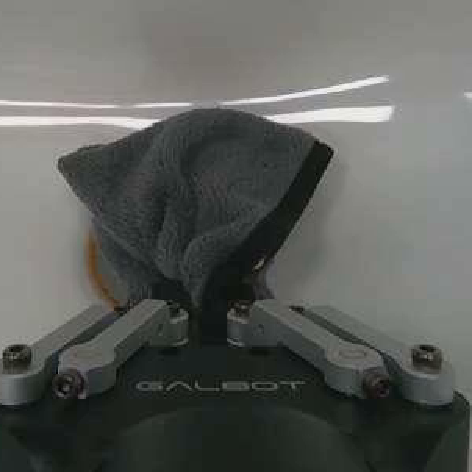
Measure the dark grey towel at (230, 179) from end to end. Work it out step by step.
Physical size ≈ 8.0 cm
Opposite edges: (101, 246), (312, 138)
Size in the image = √((312 - 101)² + (246 - 138)²) = 237 px
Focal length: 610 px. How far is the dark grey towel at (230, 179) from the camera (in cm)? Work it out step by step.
Distance from the camera = focal length × physical size / size in the image = 610 × 8.0 / 237 = 20.6 cm
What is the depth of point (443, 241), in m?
0.222
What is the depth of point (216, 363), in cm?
13.5
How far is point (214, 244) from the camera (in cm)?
18.2
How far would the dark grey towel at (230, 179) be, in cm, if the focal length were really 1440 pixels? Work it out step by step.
Distance from the camera = focal length × physical size / size in the image = 1440 × 8.0 / 237 = 48.6 cm
